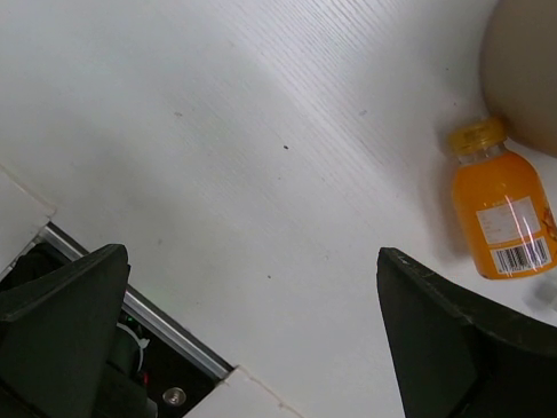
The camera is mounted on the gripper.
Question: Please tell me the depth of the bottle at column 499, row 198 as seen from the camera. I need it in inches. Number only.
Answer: 12.6

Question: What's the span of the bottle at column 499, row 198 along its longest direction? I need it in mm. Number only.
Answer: 115

